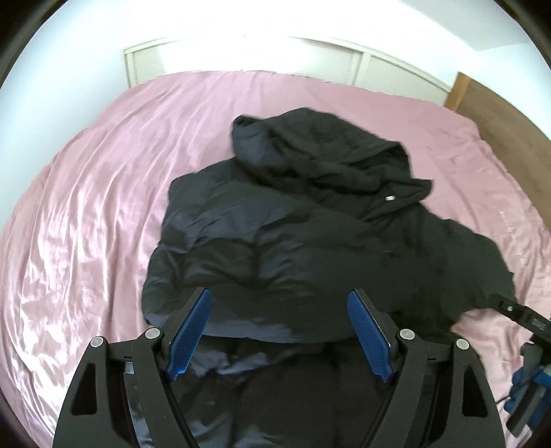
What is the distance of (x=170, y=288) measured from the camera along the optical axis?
217mm

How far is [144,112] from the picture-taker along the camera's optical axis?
0.552 metres

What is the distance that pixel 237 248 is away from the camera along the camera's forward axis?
241mm

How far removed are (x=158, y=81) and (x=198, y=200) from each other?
1.034m

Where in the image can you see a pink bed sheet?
(86, 213)

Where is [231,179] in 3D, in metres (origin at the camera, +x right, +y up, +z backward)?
(-0.080, 0.090, -0.338)

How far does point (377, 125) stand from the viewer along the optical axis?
655mm

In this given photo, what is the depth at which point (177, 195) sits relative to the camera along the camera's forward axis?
0.948 ft

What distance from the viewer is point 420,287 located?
29.2 centimetres

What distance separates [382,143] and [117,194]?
62.9 centimetres

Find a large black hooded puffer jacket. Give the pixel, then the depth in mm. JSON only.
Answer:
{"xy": [292, 234], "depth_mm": 248}

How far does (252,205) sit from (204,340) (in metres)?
0.168

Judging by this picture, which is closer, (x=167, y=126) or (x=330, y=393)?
(x=330, y=393)

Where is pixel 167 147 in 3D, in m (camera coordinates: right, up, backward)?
(-0.284, 0.220, -0.454)

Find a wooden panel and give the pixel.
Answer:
(506, 116)

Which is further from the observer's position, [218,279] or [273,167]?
[273,167]

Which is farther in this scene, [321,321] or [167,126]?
[167,126]

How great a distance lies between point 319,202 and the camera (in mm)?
364

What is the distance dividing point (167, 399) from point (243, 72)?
3.920 ft

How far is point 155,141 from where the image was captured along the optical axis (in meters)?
0.464
